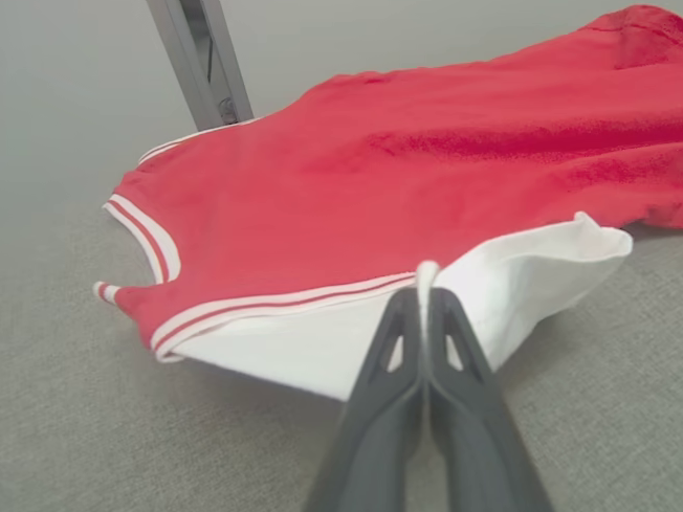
Of the two, point (526,399) and point (81,321), which one is farther back? Answer in a sentence. Point (81,321) is further.
Tell me which of point (557,397) and point (553,203) sits nearer to the lens. Answer in a sentence. I'd say point (557,397).
How far does point (421,120) lie from the point of view of this shot? Round it. Tell me briefly. Around 32 centimetres.
Of the two, point (414,162) and point (210,0), which is closest to the camera? Tell me briefly. Going with point (414,162).
